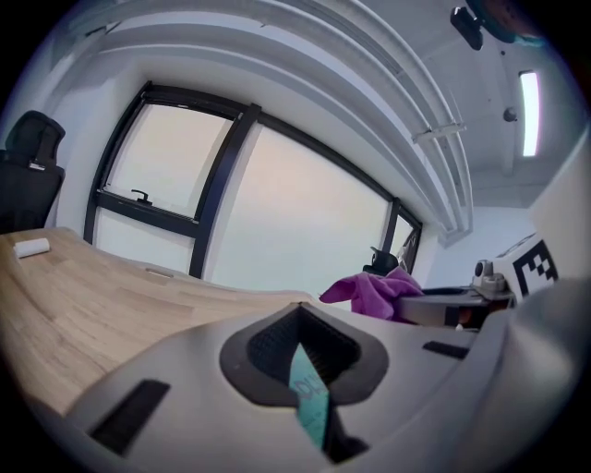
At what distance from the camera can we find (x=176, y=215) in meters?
0.66

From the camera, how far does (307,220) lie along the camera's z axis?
1.05 meters

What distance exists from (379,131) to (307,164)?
0.64 m

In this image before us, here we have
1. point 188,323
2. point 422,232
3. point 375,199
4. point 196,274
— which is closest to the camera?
point 188,323

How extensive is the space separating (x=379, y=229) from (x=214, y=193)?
156.1cm

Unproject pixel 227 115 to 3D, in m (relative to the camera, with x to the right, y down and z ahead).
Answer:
(-0.440, -0.781, 0.673)

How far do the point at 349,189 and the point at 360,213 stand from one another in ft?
0.85

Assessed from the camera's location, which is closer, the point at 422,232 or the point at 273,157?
the point at 273,157

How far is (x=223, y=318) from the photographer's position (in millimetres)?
324

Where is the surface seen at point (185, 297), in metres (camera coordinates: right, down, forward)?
(-0.331, 0.181, 0.332)

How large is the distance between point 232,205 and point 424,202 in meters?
1.89

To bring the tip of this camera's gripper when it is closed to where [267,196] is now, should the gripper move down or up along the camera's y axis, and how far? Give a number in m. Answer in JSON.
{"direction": "up", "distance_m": 0.331}

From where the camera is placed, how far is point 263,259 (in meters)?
0.95

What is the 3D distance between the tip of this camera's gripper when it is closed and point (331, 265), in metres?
1.13

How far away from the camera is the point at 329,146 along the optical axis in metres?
0.99

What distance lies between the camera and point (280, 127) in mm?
842

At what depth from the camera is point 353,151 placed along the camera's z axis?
95.8 cm

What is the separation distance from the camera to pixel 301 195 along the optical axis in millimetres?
1007

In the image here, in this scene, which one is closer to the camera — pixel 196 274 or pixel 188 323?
pixel 188 323

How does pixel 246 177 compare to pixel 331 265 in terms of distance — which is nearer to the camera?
pixel 246 177

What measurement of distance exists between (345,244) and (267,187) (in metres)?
0.82

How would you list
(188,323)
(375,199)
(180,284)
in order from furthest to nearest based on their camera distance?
(375,199) > (180,284) > (188,323)

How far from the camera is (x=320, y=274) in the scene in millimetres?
1147

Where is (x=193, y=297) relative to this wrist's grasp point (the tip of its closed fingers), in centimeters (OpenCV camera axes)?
(-32.5, 13.2, 24.5)

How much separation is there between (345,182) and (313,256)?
713mm

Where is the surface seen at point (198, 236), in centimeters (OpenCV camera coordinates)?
(-54.5, -0.2, 68.3)

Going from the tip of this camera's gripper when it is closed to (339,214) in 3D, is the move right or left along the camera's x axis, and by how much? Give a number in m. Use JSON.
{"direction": "right", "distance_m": 0.363}
